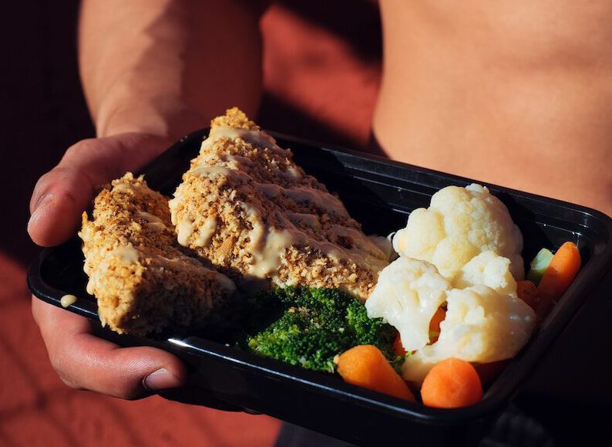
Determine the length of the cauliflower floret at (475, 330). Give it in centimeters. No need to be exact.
I'd say 5 centimeters.
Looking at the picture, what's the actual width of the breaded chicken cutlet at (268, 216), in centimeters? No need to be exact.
About 5 centimeters.
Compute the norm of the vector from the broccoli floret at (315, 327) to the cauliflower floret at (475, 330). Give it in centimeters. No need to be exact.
About 6 centimeters.
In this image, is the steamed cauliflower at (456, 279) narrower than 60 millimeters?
No
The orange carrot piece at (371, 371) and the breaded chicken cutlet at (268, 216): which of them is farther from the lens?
Looks like the breaded chicken cutlet.
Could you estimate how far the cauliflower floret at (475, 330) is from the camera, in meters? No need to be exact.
Roughly 0.37 meters.
